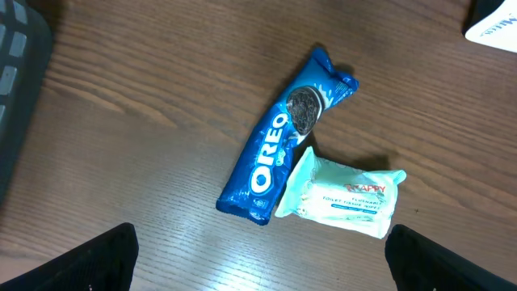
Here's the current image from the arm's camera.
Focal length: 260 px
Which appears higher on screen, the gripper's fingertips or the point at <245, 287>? The gripper's fingertips
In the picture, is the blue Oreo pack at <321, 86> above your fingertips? Yes
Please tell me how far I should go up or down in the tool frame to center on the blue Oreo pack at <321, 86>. Up 0.4 inches
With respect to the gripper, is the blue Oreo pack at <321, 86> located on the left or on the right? Right
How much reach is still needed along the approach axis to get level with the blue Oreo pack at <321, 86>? Roughly 7.5 inches
